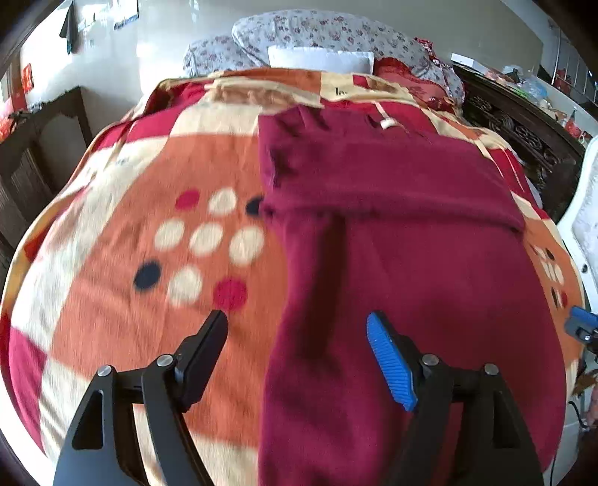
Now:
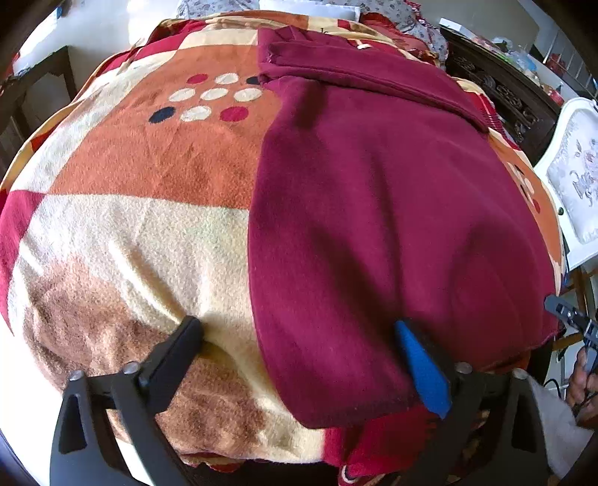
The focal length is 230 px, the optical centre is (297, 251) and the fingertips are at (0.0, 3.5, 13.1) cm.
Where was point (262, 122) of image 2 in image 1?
[264, 321]
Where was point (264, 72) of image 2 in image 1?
[266, 206]
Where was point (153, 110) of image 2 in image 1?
[138, 261]
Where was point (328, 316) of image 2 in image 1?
out of view
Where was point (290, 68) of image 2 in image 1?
[299, 203]
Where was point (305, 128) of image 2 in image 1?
[316, 354]
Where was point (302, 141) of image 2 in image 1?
[311, 382]
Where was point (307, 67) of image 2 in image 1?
[321, 199]
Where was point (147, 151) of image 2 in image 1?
[138, 345]
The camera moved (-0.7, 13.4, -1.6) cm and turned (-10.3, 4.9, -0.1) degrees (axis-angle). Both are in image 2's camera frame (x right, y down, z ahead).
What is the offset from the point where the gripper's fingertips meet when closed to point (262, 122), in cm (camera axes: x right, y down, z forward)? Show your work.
In image 1: (264, 321)
Lens distortion: too large to triangulate
Depth by eye ≈ 18.3 cm
Right of the camera ≈ -3.2 cm
Down from the camera ≈ -11.7 cm
From the fingertips = (right, down, depth) − fingertips = (-3.2, -11.7, 18.3) − (0.0, 3.5, 13.1) = (-3.2, -15.2, 5.2) cm
Between the fingers? no
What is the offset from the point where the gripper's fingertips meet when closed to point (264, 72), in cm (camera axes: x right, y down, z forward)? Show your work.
In image 1: (266, 206)
Lens distortion: too large to triangulate
Depth by eye ≈ 21.3 cm
Right of the camera ≈ -4.0 cm
Down from the camera ≈ -21.5 cm
From the fingertips = (right, down, depth) − fingertips = (-4.0, -21.5, 21.3) − (0.0, 3.5, 13.1) = (-4.0, -25.0, 8.2) cm
Between the fingers? no
